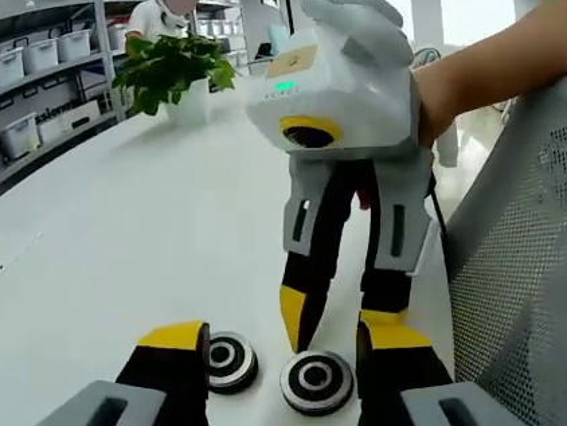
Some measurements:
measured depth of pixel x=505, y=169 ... 190 mm
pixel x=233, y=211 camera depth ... 345 mm
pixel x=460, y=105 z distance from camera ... 173 mm
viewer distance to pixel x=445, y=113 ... 166 mm
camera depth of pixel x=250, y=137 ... 577 mm
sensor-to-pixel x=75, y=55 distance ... 1541 mm
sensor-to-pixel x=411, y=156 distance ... 131 mm
